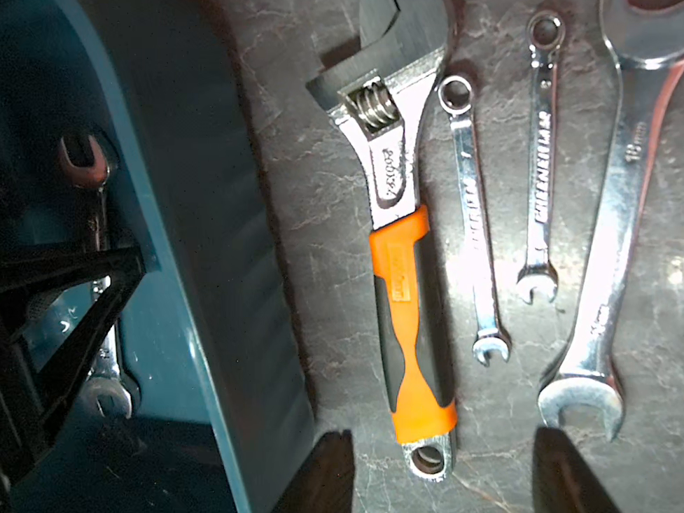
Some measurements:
How much distance separates the camera from the surface at column 290, row 75?
Answer:
18.2 cm
what is distance of the surface at column 235, row 435 to the camera
Answer:
17.6 cm
At what distance from the camera does the surface at column 675, row 45 appear?
Answer:
12.0 cm
Distance to the surface at column 540, row 308 exceeds distance to the surface at column 554, row 505 by how much?
Answer:
10.0 cm
